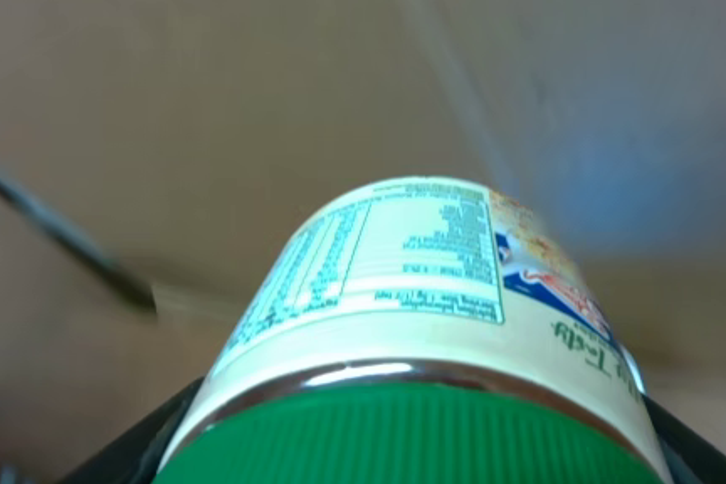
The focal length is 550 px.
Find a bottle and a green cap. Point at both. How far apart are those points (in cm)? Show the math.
Bottle: at (419, 389), depth: about 5.9 cm
Green cap: at (382, 447), depth: about 5.4 cm
Gap in the image plane: about 0.6 cm
Depth gap = 5.9 - 5.4 = 0.5 cm
Distance = sqrt(gap in the image plane^2 + depth gap^2) = sqrt(0.6^2 + 0.5^2) = 0.8 cm
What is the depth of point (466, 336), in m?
0.065
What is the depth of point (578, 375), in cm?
6.7
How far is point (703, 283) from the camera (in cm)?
28.3
